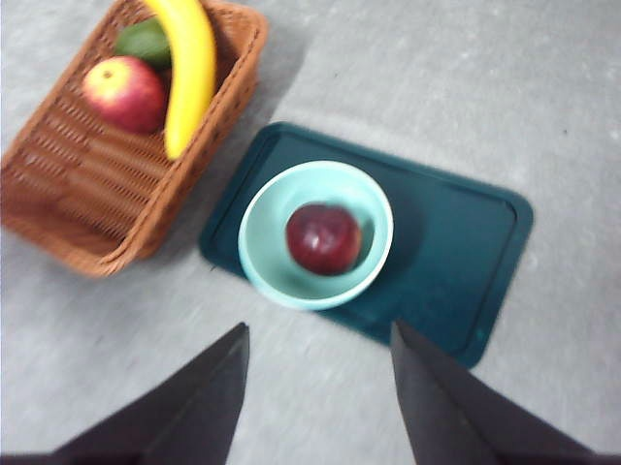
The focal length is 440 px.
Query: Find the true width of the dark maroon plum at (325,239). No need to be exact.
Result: Something like 6 cm.
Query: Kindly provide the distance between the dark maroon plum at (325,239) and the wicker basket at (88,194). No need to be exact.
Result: About 28 cm.
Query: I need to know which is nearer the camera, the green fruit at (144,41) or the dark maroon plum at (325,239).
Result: Should be the dark maroon plum.
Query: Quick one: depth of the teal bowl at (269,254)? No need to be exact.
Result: About 37 cm from the camera.
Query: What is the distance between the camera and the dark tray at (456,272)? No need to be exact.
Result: Roughly 36 cm.
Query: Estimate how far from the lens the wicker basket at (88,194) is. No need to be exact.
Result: Maybe 46 cm.
